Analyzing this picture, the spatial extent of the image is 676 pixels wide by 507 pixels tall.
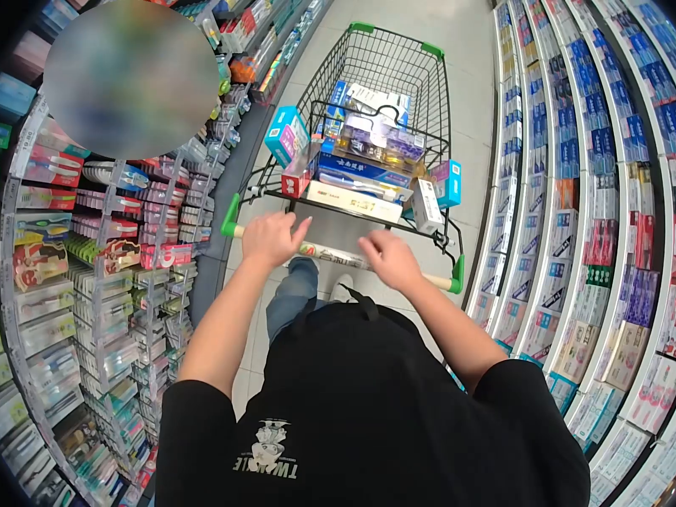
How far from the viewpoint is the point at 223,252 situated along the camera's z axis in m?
1.283

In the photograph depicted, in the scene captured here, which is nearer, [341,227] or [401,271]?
[401,271]

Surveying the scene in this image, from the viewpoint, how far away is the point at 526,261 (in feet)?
3.514

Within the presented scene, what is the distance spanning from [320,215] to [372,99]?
2.037ft

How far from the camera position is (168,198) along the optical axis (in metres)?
0.707

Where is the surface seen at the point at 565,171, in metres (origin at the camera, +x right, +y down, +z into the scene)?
(1.090, -0.416, 0.843)

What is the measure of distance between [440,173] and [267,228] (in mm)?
446

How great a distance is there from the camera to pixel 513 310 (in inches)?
42.53

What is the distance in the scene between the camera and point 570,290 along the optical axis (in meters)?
0.713

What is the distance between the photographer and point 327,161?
57.7 centimetres

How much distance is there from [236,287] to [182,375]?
0.559 ft

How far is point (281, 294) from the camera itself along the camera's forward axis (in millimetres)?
810

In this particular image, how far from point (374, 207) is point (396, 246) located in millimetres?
176

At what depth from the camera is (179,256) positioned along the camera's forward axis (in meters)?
0.896

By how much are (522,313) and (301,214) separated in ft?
4.001

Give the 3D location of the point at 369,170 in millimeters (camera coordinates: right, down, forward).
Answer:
(73, -192, 577)

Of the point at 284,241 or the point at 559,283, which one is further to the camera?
the point at 559,283

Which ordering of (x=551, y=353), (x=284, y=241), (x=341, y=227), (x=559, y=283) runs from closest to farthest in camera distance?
(x=284, y=241), (x=551, y=353), (x=559, y=283), (x=341, y=227)

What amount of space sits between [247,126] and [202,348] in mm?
1294

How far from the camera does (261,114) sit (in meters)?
1.272

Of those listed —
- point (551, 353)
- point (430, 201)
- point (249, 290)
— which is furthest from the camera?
point (551, 353)

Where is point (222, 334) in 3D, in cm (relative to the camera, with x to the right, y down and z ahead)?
(-16.3, 11.1, 32.4)

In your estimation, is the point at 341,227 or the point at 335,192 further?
the point at 341,227
